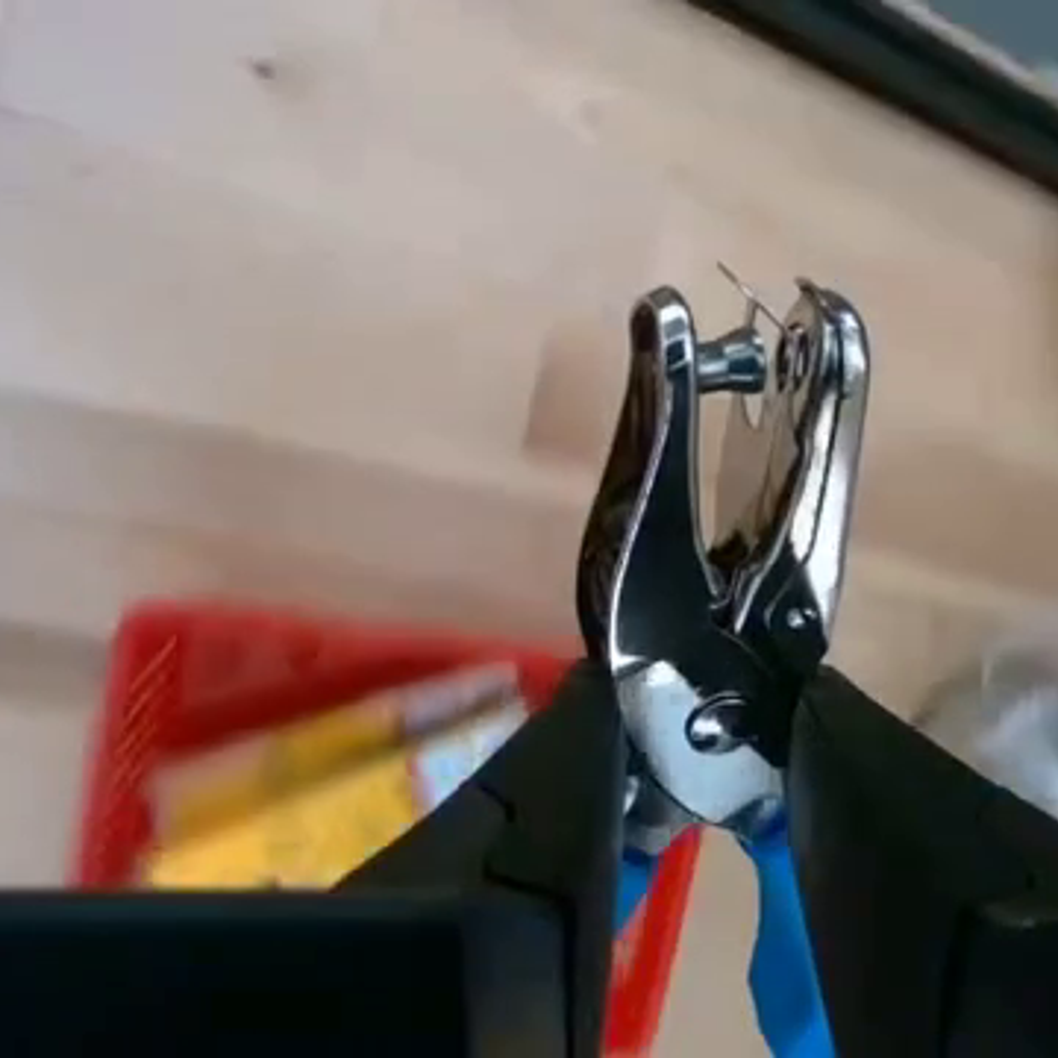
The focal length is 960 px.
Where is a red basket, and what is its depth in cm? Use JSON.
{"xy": [224, 671], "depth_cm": 25.1}
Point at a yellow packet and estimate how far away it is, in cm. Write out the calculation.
Position in the image: (210, 789)
Opposite edges: (157, 808), (517, 679)
Size in the image = √((517 - 157)² + (808 - 679)²) = 382 px
Physical size ≈ 9.4 cm
Depth = focal length × physical size / size in the image = 960 × 9.4 / 382 = 23.6 cm
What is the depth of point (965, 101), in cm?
32.5
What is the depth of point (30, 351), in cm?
23.1
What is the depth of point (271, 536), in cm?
26.1
